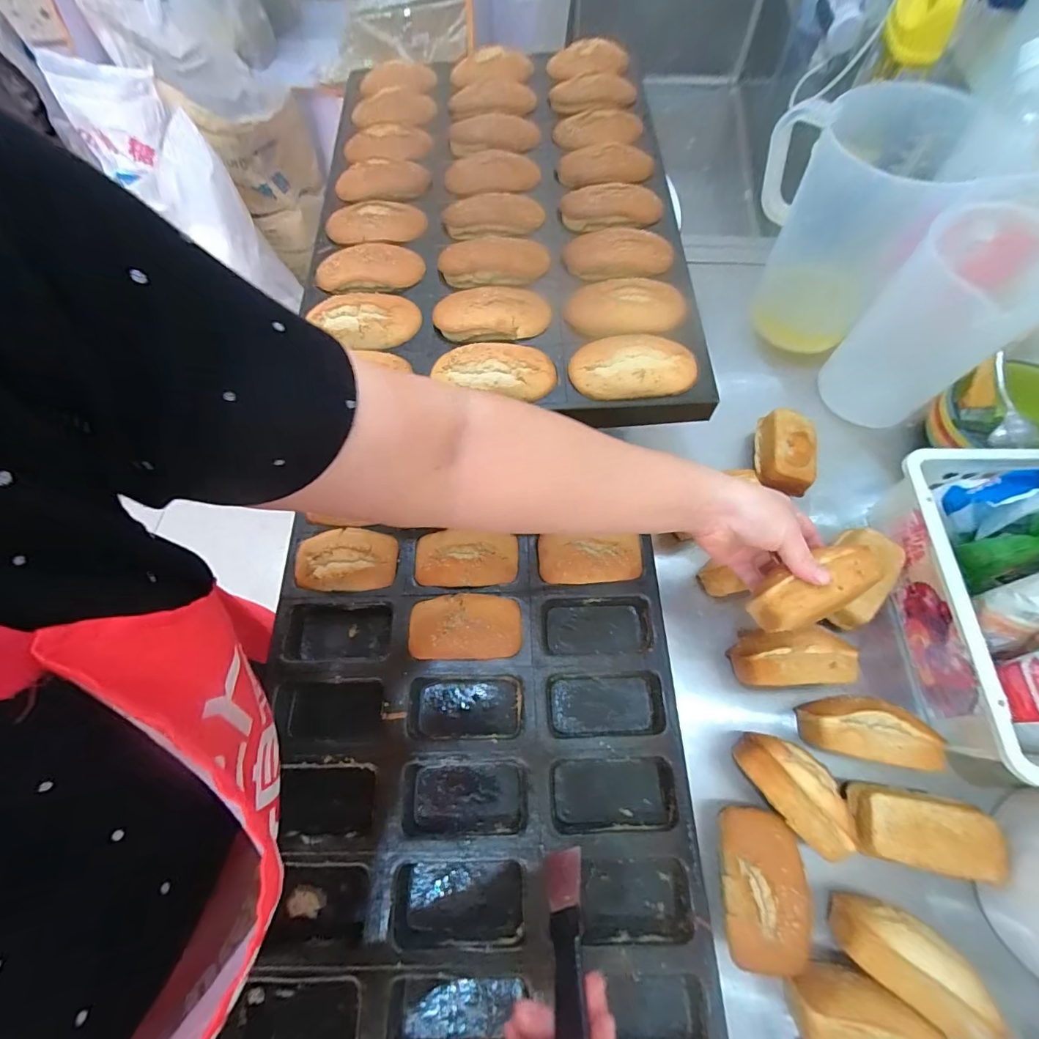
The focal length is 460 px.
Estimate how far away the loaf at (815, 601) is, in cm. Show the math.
Edge pixels: (753, 619), (873, 555)
Actual size ~ 11.2 cm
Apparent size = sqrt((873 - 753)**2 + (619 - 555)**2) = 136 px
Depth = focal length * actual size / apparent size = 460 * 11.2 / 136 = 37.9 cm
